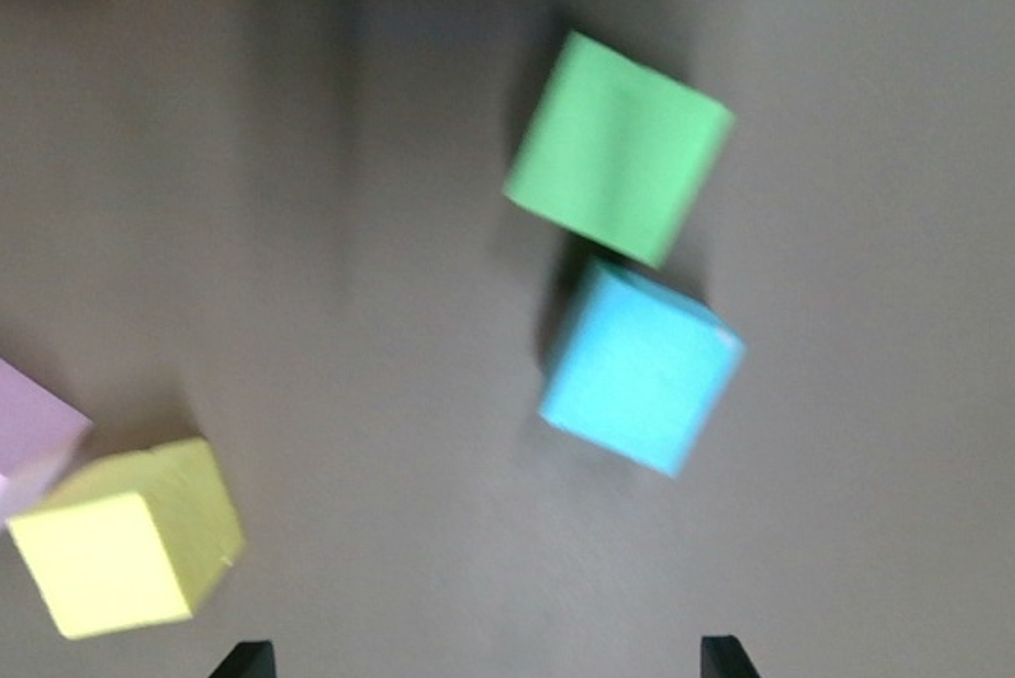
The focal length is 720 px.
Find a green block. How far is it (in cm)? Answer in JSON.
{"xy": [622, 142], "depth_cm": 25.4}
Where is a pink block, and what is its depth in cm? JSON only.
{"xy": [8, 437], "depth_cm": 30.2}
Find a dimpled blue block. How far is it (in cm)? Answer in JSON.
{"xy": [642, 361], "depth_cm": 27.8}
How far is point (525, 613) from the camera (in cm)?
37.7
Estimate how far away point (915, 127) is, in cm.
30.5
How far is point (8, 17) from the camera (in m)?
0.291
